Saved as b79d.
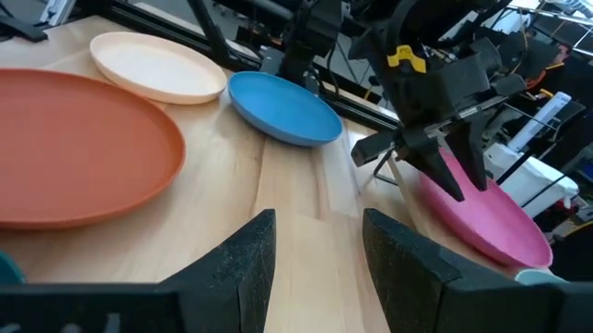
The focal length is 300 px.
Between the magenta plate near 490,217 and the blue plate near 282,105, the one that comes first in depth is the magenta plate.
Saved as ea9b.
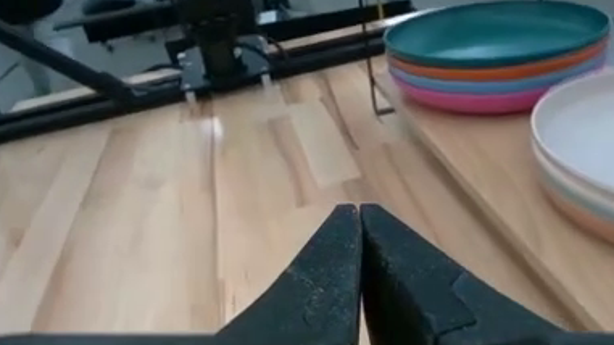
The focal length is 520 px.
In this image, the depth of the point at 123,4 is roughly 1154 mm.
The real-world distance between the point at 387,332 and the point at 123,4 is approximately 1219 mm.
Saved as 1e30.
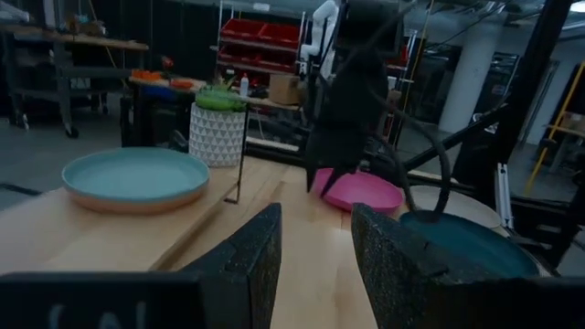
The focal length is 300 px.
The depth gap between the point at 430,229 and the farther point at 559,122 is 2841 mm.
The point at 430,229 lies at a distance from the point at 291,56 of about 3385 mm.
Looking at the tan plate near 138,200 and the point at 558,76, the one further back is the point at 558,76.
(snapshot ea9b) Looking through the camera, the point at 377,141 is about 541 mm away.
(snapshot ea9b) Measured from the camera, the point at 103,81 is 718 mm away.
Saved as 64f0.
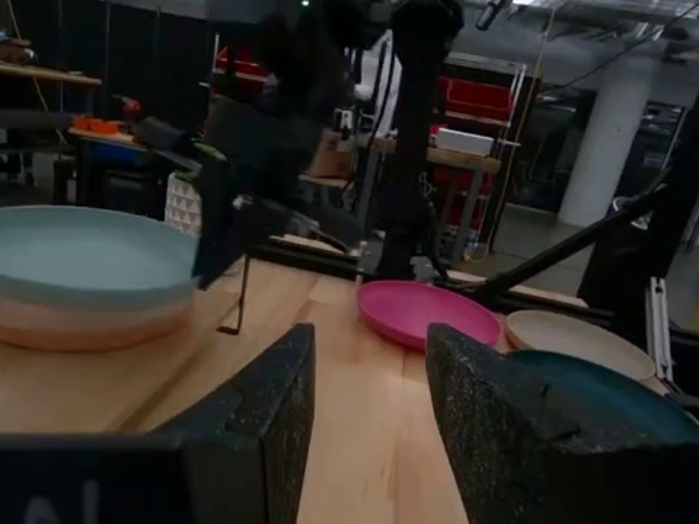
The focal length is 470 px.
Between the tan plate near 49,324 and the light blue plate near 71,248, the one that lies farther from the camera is the light blue plate.
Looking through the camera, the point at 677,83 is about 4593 mm away.
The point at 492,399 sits 72 mm from the camera.
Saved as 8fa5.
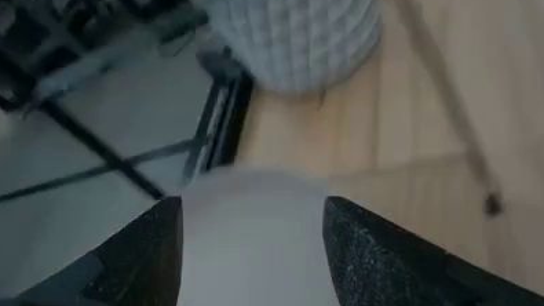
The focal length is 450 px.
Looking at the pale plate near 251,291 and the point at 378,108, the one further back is the point at 378,108.
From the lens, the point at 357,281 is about 90 mm away.
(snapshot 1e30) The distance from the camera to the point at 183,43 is 3943 mm.
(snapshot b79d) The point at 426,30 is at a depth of 287 mm.
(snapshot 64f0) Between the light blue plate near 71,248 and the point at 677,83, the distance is 5639 mm.
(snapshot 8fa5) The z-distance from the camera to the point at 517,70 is 294 mm.
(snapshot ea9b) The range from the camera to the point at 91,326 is 381 mm.
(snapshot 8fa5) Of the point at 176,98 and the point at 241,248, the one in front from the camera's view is the point at 241,248.
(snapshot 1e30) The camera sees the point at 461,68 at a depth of 4500 mm.
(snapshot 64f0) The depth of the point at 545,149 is 4848 mm.
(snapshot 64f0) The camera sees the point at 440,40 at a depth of 584 mm.
